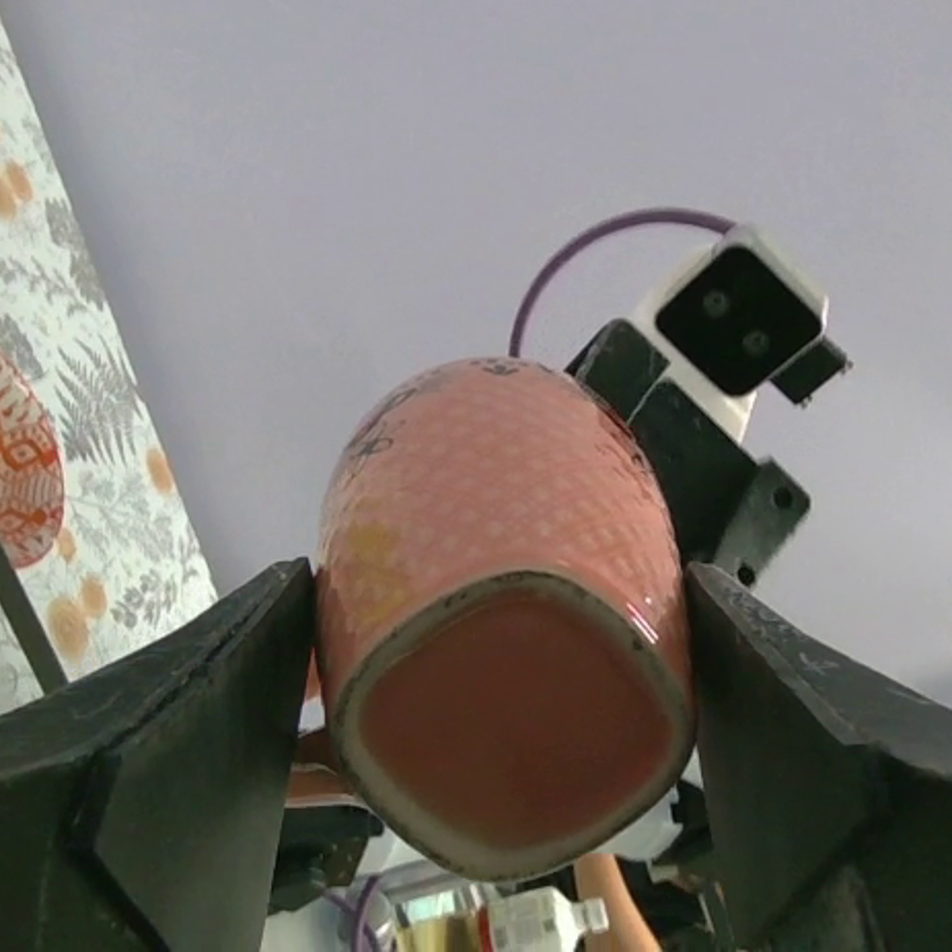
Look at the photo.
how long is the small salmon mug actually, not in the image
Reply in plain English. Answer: Estimated 8.4 cm.
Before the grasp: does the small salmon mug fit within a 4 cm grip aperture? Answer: no
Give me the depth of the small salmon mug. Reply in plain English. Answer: Around 11.0 cm.
